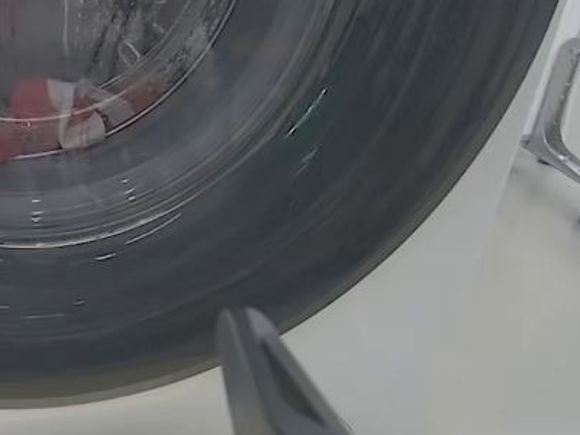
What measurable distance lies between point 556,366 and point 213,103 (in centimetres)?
60.9

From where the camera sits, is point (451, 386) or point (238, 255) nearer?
point (238, 255)

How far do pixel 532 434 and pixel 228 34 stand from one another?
54.6 cm

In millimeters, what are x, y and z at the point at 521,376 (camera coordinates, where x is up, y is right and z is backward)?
(-169, 235, -833)

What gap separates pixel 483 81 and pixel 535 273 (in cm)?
70.7

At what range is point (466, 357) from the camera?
33.16 inches

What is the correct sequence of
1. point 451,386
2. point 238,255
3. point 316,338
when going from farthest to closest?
point 451,386
point 316,338
point 238,255

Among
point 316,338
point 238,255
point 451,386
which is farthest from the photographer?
point 451,386

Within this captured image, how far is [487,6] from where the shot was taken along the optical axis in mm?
344

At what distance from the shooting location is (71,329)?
351mm

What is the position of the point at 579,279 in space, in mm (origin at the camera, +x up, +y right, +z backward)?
(-80, 356, -1023)

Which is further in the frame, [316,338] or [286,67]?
[316,338]

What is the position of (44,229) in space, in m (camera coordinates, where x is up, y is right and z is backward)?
(-0.008, -0.128, -0.361)

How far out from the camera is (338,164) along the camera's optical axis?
1.193 feet

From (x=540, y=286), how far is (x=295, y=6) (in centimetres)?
72.2

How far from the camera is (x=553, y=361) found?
2.839 feet

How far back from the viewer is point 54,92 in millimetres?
414

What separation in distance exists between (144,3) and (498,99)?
0.183m

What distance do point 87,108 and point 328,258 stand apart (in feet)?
0.559

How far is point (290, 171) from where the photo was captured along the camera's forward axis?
1.193ft

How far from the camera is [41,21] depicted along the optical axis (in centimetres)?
37.7

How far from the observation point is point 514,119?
442 millimetres
